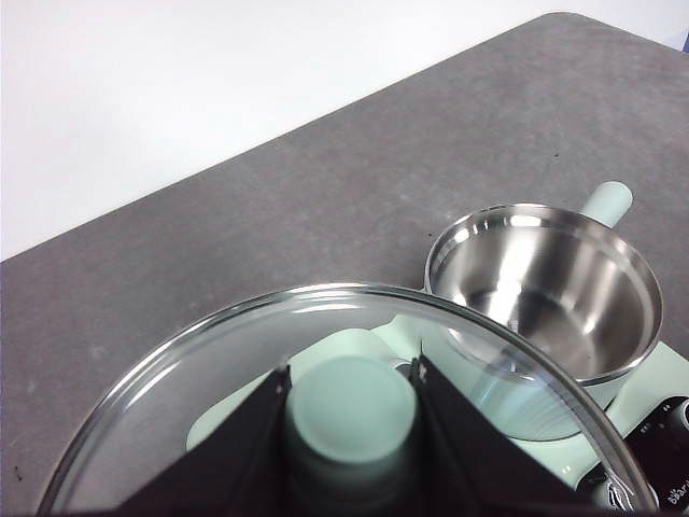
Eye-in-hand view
**Estimate how far from the lens the small steamer at 544,296 is.**
approximately 410 millimetres

**farther from camera: pixel 523,140 than the lid at 335,404?**
yep

**How far back from the lens is pixel 647,116?**
approximately 691 millimetres

**Along the optical axis, what's the offset from pixel 467,293 to pixel 600,64?**
approximately 383 millimetres

**What's the distance to pixel 313,92 from the camera position?**
approximately 710 millimetres

**Find the distance between pixel 640,21 and the camera.**
approximately 1044 millimetres

**what depth is pixel 490,180 at**
approximately 626 millimetres

